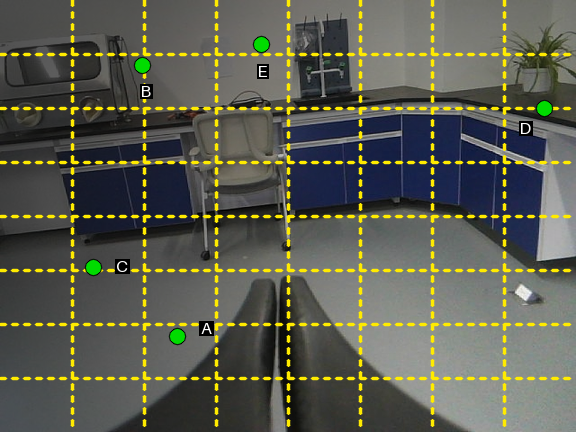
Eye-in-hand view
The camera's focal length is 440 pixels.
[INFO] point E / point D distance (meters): 2.0
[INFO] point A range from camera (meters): 1.9
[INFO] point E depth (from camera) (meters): 3.3
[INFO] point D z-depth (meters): 2.0
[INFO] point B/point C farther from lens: point B
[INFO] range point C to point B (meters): 1.5
